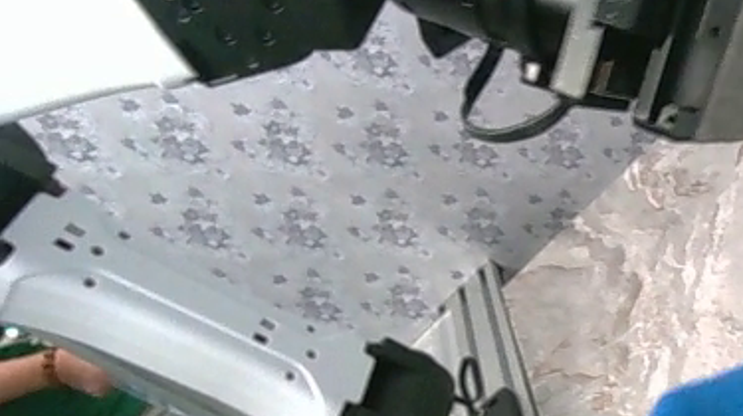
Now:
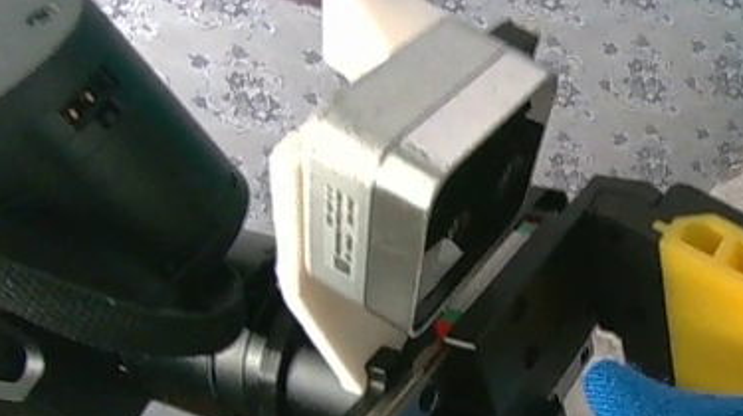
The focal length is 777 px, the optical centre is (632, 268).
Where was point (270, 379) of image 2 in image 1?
moved
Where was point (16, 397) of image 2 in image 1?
moved
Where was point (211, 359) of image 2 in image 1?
moved
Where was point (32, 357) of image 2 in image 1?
moved
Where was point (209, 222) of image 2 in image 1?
moved
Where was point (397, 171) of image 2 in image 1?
moved
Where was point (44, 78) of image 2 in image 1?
moved
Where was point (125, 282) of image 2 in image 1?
moved
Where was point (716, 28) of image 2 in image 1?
out of view
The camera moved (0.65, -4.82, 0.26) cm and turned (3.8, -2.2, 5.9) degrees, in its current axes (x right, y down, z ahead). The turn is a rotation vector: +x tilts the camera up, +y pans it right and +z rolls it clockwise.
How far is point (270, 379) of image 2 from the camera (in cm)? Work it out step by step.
Match in image 1: it moved, so can't triangulate
Estimated depth ≈ 18.5 cm
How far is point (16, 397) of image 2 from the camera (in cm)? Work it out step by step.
Match in image 1: it moved, so can't triangulate
Estimated depth ≈ 20.3 cm
